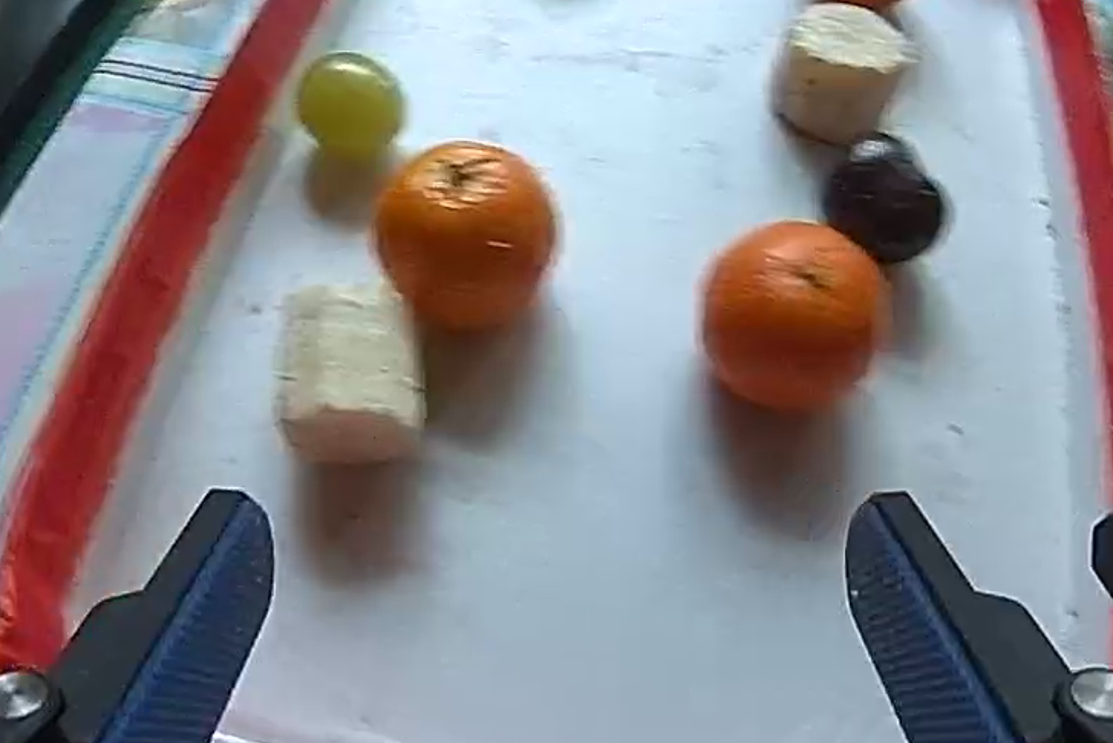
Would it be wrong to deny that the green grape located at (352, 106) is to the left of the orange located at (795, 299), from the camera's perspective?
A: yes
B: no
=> A
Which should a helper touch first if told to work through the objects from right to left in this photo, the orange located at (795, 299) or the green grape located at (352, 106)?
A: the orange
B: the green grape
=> A
